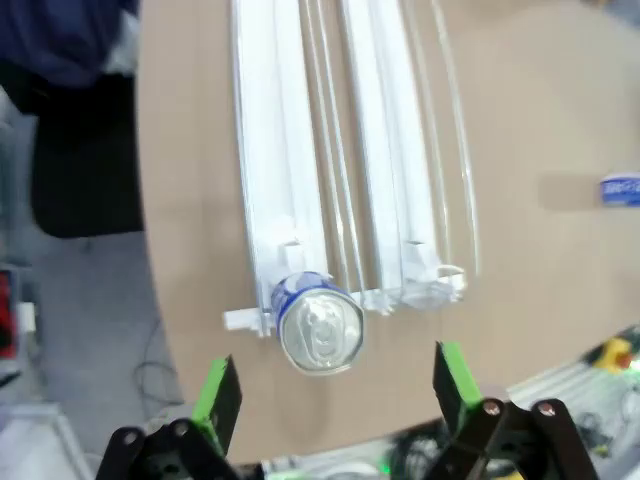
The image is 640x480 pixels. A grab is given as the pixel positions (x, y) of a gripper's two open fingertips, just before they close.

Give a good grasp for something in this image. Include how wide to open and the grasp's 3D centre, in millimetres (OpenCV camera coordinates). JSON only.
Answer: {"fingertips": [[402, 321], [432, 230]], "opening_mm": 89, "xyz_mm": [84, 16, 326]}

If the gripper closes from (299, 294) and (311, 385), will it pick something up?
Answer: No

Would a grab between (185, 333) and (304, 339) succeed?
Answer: No

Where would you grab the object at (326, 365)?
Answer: [[269, 352], [356, 284]]

